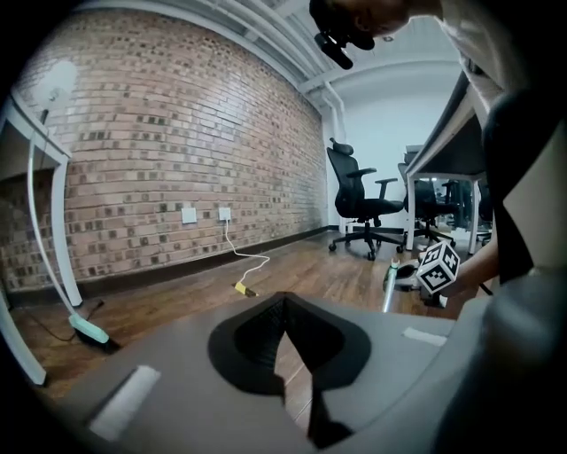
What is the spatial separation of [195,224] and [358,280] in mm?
1045

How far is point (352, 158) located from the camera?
4.528 ft

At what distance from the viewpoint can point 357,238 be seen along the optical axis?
115.5 centimetres

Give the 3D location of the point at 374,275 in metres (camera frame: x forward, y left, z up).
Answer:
(0.674, -0.539, -0.293)

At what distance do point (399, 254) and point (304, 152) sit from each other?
1.696 meters

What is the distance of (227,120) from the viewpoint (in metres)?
0.873

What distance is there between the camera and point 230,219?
0.985 meters

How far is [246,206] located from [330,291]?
0.883 metres

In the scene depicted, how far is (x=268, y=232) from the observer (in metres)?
1.305

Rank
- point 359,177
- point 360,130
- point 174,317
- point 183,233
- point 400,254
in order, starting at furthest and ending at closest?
point 360,130
point 359,177
point 400,254
point 183,233
point 174,317

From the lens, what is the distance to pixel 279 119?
1.336 m

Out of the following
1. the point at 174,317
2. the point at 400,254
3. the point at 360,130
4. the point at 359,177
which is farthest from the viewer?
the point at 360,130

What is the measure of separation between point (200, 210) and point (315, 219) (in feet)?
5.440

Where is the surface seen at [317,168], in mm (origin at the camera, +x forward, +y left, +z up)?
(2083, -573, 952)

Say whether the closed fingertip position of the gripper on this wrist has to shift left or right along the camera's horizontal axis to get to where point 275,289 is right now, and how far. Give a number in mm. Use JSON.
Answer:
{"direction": "left", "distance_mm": 44}

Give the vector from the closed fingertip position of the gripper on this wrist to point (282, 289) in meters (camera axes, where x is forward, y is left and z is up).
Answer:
(0.516, 0.013, -0.263)

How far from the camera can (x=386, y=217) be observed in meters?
1.814

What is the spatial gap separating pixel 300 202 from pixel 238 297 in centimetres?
140.2

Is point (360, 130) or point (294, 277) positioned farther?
point (360, 130)

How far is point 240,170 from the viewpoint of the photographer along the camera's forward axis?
3.363ft

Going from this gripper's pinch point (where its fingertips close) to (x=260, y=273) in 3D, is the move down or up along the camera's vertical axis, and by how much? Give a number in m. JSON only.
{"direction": "down", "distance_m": 0.247}

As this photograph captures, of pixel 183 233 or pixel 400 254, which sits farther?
pixel 400 254

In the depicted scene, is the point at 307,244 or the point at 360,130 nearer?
the point at 307,244

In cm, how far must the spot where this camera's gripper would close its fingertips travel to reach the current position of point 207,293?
66.5

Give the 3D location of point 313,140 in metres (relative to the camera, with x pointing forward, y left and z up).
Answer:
(1.961, -0.497, 1.418)

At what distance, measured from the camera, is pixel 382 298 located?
0.468 metres

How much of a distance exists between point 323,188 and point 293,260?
1.696 meters
